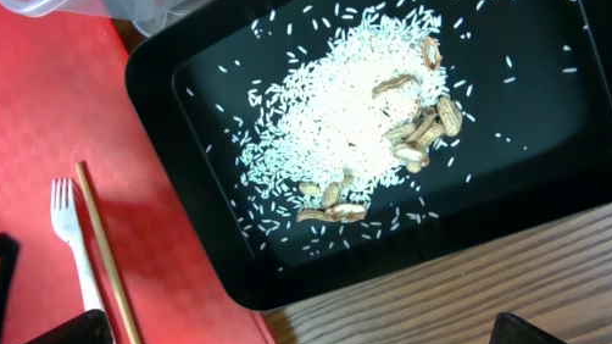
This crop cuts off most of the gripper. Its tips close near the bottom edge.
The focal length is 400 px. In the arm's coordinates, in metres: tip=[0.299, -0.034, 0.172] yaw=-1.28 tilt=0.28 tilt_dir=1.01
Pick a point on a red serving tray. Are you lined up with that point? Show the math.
Red serving tray: at (23, 109)
Going straight down, the gripper lands at: (350, 180)
Gap right in the image ≈ -0.259 m
Gap up in the image ≈ 0.044 m
Image right, in the arm's axes = (cos(yaw), sin(yaw)) = (cos(-1.28), sin(-1.28)) = (0.287, -0.958)
Image up, in the arm's axes = (-sin(yaw), cos(yaw)) = (0.958, 0.287)
Move = gap right × image right + gap up × image up = -0.259 × (0.287, -0.958) + 0.044 × (0.958, 0.287) = (-0.032, 0.261) m
Target = tip + move = (0.299, -0.034) + (-0.032, 0.261) = (0.267, 0.227) m
Distance to move = √((-0.032)² + 0.261²) = 0.263 m
Lined up (within 0.02 m)? 0.263 ≥ 0.02, so no
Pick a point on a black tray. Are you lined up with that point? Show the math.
Black tray: at (594, 123)
Going straight down, the gripper lands at: (350, 180)
Gap right in the image ≈ 0.142 m
Gap up in the image ≈ 0.041 m
Image right, in the arm's axes = (cos(yaw), sin(yaw)) = (cos(-1.28), sin(-1.28)) = (0.287, -0.958)
Image up, in the arm's axes = (-sin(yaw), cos(yaw)) = (0.958, 0.287)
Move = gap right × image right + gap up × image up = 0.142 × (0.287, -0.958) + 0.041 × (0.958, 0.287) = (0.080, -0.124) m
Target = tip + move = (0.299, -0.034) + (0.080, -0.124) = (0.379, -0.158) m
Distance to move = √(0.080² + (-0.124)²) = 0.148 m
Lined up (within 0.02 m)? 0.148 ≥ 0.02, so no
